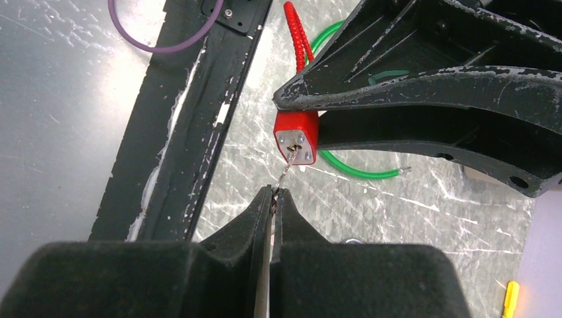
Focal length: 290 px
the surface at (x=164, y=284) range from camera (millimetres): 30
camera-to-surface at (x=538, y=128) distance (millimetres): 118
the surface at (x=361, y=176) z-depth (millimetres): 489
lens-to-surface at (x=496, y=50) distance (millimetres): 102
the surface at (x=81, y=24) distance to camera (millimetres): 354
